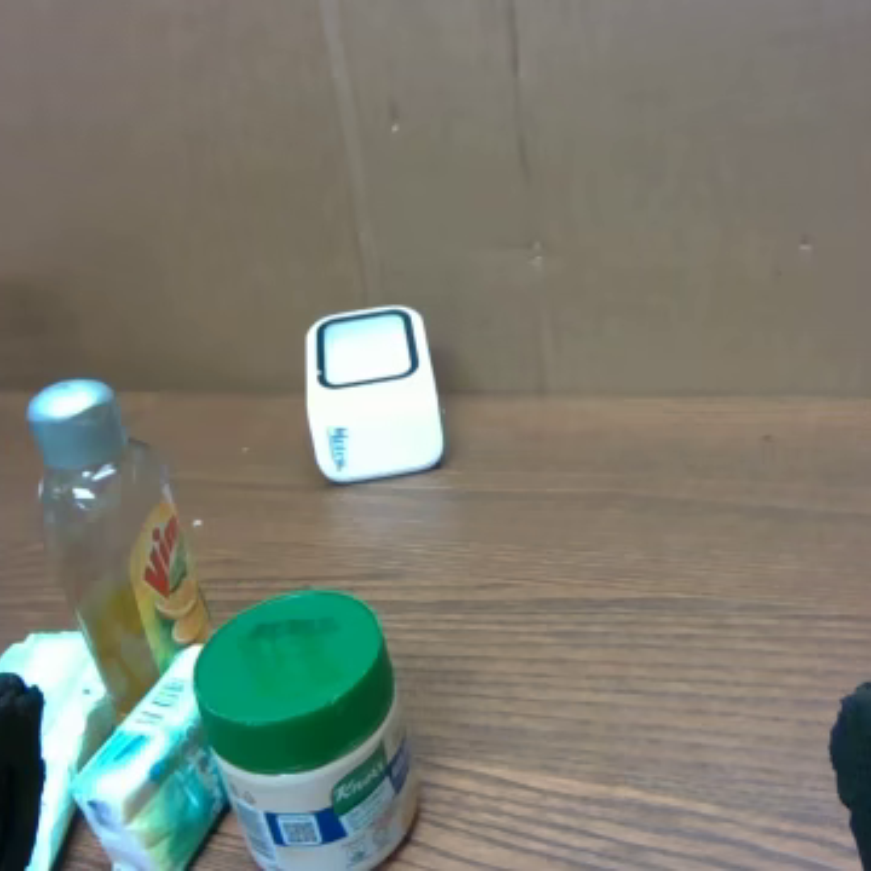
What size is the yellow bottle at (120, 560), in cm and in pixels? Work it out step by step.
True span ≈ 12.7 cm
Opposite edges: (68, 380), (155, 680)
Span in the image = √((155 - 68)² + (680 - 380)²) = 312 px
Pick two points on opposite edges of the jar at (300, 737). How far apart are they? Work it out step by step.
True span ≈ 6.2 cm
Opposite edges: (216, 758), (399, 714)
Span in the image = √((399 - 216)² + (758 - 714)²) = 188 px
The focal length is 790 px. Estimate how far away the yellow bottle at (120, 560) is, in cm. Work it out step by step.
Depth = focal length × true span / span in the image = 790 × 12.7 / 312 = 32.2 cm
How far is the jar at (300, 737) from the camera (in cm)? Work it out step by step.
Depth = focal length × true span / span in the image = 790 × 6.2 / 188 = 26.1 cm
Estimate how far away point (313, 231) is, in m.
0.661
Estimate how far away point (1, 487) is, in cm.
62.6
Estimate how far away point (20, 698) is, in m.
0.091
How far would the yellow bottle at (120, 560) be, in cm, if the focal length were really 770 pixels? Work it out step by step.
Depth = focal length × true span / span in the image = 770 × 12.7 / 312 = 31.3 cm
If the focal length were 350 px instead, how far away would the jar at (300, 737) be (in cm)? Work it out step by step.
Depth = focal length × true span / span in the image = 350 × 6.2 / 188 = 11.5 cm
